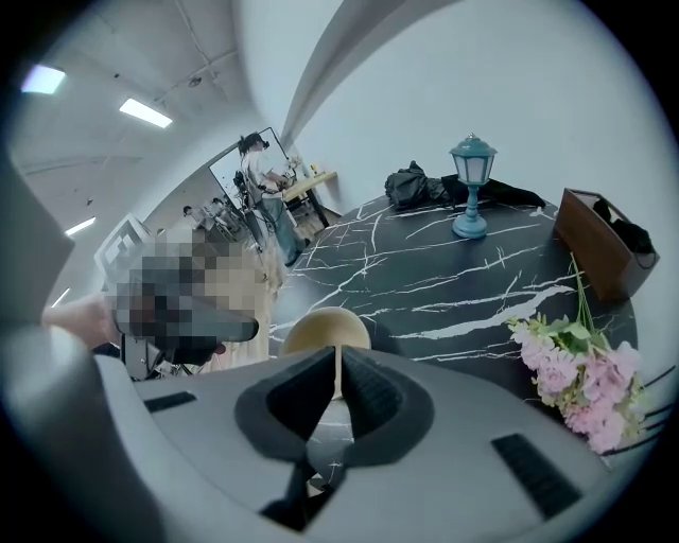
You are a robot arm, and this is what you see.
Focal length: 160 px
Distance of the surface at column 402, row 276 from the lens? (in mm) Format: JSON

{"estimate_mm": 278}

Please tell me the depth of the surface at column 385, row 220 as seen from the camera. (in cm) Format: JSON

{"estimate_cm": 43.9}

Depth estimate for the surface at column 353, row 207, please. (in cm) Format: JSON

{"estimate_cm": 166.9}

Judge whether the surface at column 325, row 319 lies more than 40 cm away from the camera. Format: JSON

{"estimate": false}

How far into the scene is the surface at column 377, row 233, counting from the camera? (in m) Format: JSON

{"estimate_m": 0.406}

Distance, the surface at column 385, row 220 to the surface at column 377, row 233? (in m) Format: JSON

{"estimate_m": 0.069}

